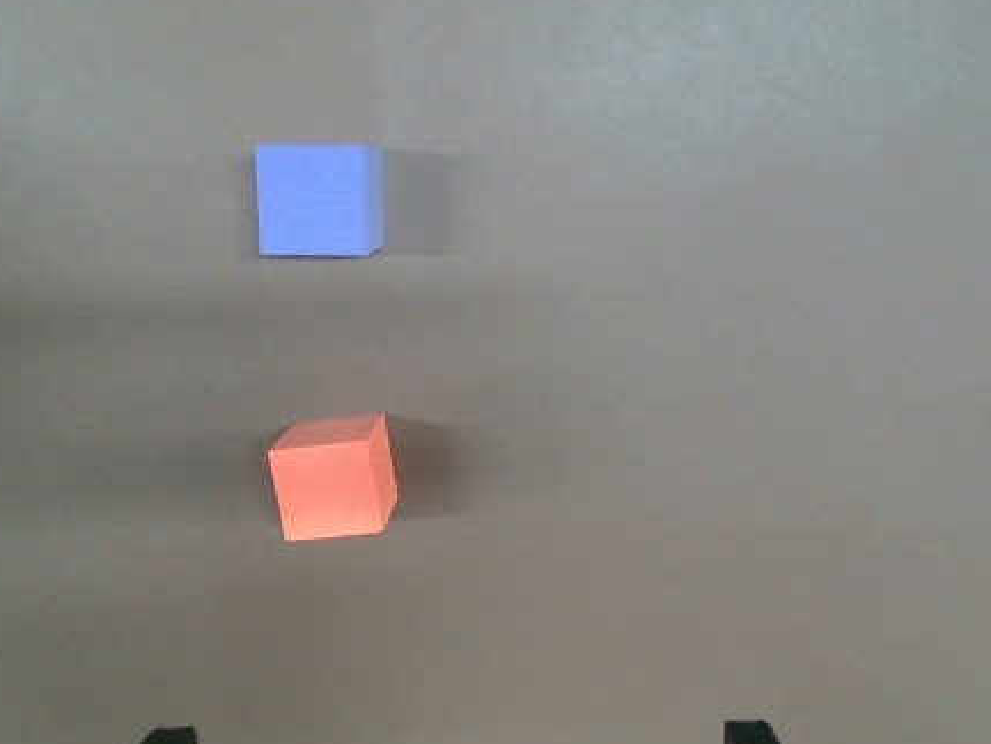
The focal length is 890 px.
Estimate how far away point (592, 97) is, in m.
0.540
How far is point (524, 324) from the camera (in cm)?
58.3
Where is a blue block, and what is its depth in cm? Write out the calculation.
Location: (320, 194)
Edge pixels: (318, 145), (318, 256)
Size in pixels = 256 - 145 = 111 px
Real size ≈ 6.2 cm
Depth = focal length * real size / size in pixels = 890 * 6.2 / 111 = 49.7 cm
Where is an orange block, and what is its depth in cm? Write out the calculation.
Location: (336, 481)
Edge pixels: (327, 421), (339, 536)
Size in pixels = sqrt((339 - 327)^2 + (536 - 421)^2) = 116 px
Real size ≈ 7.4 cm
Depth = focal length * real size / size in pixels = 890 * 7.4 / 116 = 56.8 cm
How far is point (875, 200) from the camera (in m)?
0.553
